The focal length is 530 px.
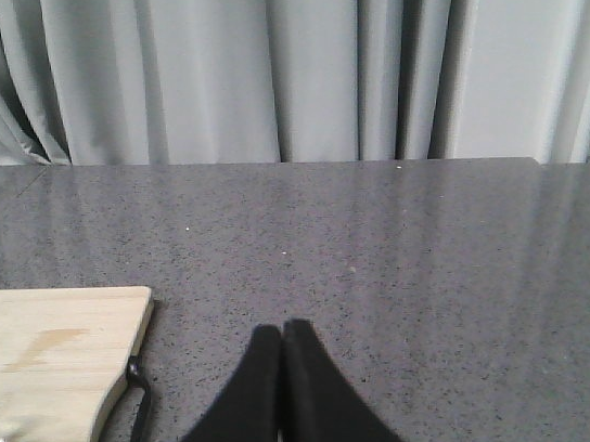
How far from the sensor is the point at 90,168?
73.3cm

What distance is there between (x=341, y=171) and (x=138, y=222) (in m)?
0.274

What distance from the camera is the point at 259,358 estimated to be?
0.318 ft

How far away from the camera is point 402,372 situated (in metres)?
0.386

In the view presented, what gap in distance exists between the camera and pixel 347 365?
0.392 meters

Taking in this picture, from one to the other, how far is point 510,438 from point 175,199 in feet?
1.463

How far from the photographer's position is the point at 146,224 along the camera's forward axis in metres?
0.589

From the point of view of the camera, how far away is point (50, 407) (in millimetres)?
336

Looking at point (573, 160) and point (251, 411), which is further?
point (573, 160)

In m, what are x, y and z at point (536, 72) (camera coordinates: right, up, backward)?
(0.308, 0.191, -0.690)

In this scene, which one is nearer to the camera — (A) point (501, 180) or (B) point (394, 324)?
(B) point (394, 324)

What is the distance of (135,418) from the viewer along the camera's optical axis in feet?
1.113

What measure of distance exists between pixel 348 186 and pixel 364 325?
0.270m

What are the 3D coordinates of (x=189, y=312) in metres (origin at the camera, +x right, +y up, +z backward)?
(-0.090, -0.078, -0.449)

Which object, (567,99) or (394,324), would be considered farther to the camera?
(567,99)

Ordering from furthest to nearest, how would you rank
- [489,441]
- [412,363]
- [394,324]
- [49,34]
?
[49,34] → [394,324] → [412,363] → [489,441]

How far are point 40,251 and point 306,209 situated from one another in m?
0.286

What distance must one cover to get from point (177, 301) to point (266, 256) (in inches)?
4.10

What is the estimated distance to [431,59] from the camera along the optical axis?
68.2 centimetres

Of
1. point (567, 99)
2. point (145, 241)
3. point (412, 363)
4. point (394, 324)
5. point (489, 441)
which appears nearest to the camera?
point (489, 441)

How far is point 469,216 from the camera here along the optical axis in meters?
0.598

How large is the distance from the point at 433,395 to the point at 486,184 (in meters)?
0.373

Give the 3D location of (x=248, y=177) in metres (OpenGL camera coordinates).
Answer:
(-0.061, 0.058, -0.701)
